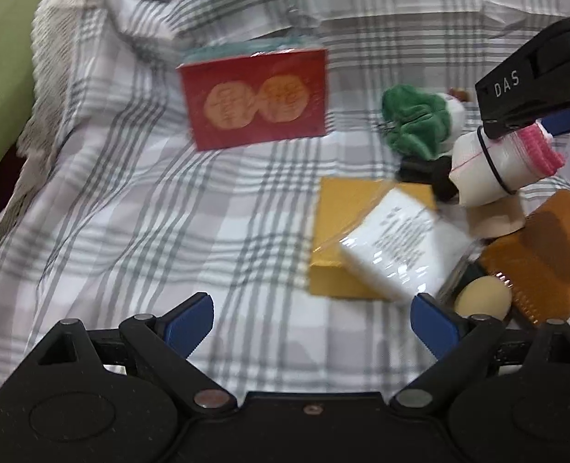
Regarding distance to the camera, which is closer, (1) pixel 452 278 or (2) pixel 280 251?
(1) pixel 452 278

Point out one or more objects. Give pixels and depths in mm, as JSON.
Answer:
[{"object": "checked sheet", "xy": [128, 217], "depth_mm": 270}]

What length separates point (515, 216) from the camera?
0.693 feet

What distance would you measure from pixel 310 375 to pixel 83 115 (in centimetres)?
31.8

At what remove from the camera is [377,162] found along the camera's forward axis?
312 millimetres

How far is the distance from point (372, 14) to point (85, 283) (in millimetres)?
365

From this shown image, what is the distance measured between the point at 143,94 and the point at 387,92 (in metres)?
0.257

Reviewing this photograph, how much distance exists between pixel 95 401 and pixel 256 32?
0.376 m

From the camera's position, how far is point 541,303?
0.575ft

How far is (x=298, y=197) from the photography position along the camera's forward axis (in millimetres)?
286

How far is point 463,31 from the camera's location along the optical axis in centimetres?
28.3

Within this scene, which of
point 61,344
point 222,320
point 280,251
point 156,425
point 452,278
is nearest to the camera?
point 156,425

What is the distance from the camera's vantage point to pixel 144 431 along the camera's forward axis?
0.165ft

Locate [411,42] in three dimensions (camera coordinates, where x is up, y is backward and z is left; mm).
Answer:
(203, -309, -133)

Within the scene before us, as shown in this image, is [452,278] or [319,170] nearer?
[452,278]

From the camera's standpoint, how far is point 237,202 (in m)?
0.294

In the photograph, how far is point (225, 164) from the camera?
316 mm

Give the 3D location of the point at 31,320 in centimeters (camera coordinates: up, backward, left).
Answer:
(-7.6, -22.2, 21.4)
